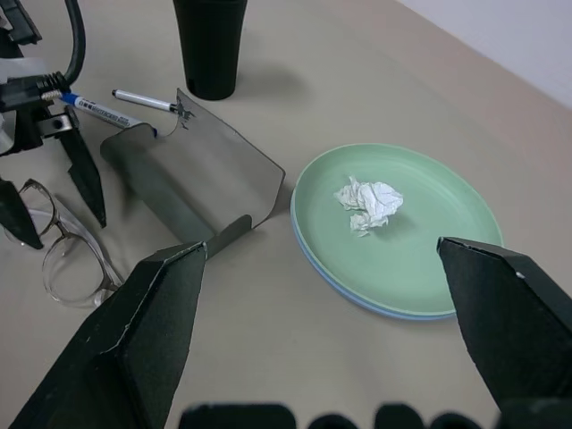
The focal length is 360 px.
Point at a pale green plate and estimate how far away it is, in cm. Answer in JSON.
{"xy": [413, 255], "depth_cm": 31.5}
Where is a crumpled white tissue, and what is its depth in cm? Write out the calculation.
Location: (368, 201)
Edges: (350, 220), (384, 183)
Size in pixels = √((384 - 350)² + (220 - 183)²) = 50 px
Physical size ≈ 4.4 cm
Distance = focal length · physical size / size in pixels = 360 · 4.4 / 50 = 31.7 cm
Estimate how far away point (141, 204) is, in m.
0.315
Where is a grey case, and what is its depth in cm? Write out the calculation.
Location: (192, 183)
Edges: (153, 211), (235, 130)
Size in pixels = √((235 - 153)² + (211 - 130)²) = 115 px
Physical size ≈ 10.8 cm
Distance = focal length · physical size / size in pixels = 360 · 10.8 / 115 = 33.8 cm
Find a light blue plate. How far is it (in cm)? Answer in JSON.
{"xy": [332, 284], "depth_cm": 27.3}
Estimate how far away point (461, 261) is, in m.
0.090
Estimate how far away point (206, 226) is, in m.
0.281
